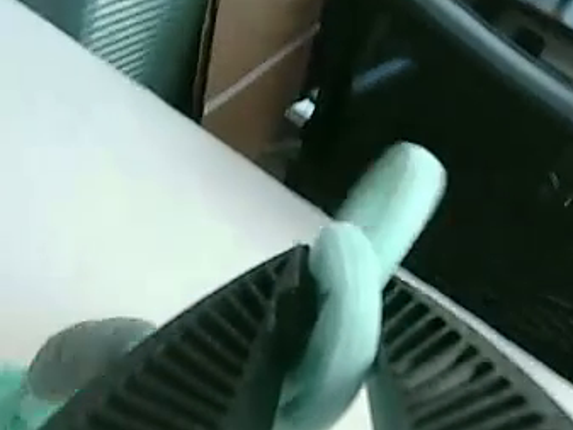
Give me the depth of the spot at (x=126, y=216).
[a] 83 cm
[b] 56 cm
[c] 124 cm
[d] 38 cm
b
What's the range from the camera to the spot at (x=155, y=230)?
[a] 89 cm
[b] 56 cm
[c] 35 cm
b
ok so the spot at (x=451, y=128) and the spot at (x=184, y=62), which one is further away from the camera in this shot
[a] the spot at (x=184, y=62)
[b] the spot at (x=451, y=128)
a
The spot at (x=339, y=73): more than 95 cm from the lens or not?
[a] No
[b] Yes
a
